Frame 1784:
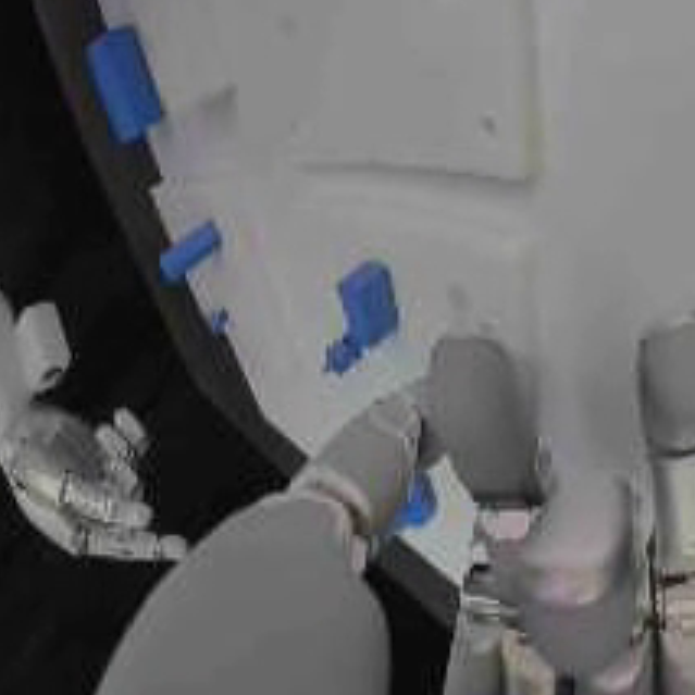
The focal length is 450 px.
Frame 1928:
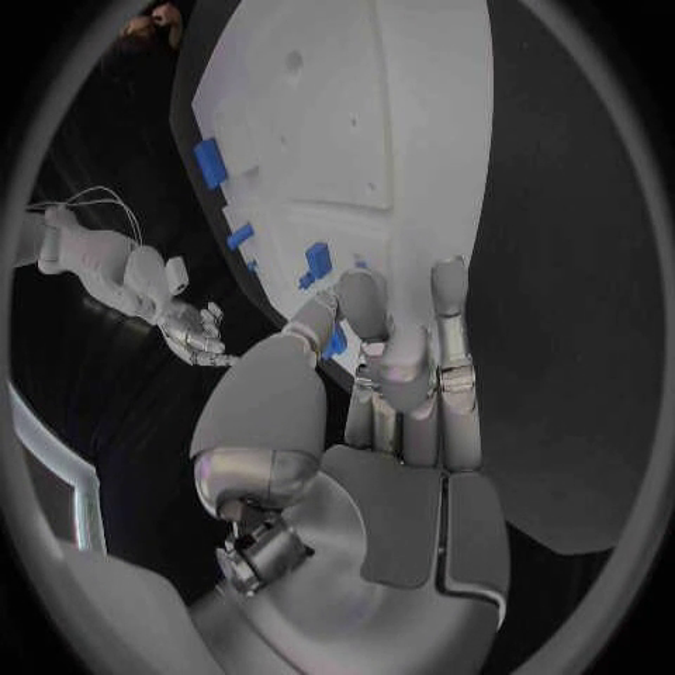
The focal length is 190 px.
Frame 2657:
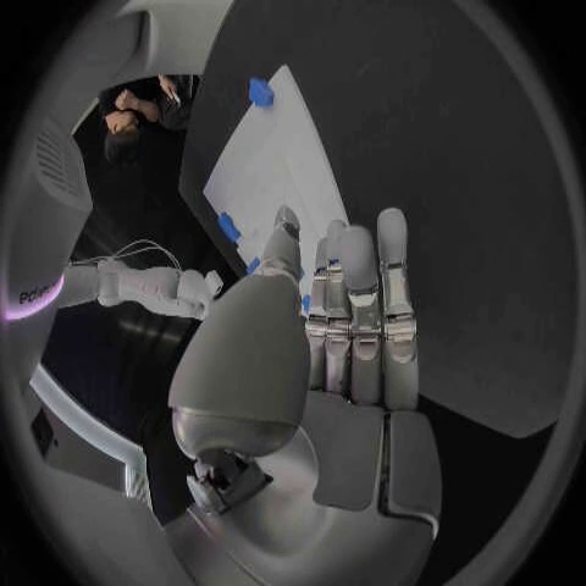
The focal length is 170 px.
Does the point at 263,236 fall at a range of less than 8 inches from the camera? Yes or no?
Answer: No
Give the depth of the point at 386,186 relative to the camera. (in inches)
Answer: Roughly 4.7 inches
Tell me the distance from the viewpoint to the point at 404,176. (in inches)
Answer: Roughly 4.0 inches
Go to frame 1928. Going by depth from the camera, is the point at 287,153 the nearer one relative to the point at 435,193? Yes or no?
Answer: No
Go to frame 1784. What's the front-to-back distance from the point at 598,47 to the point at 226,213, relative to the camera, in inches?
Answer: Roughly 8.2 inches
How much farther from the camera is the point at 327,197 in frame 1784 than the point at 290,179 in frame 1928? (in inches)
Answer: 2.0 inches
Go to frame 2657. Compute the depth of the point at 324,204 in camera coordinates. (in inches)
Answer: Roughly 7.1 inches
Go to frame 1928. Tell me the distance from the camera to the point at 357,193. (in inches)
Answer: Roughly 4.4 inches
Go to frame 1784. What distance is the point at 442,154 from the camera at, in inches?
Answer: Roughly 5.1 inches
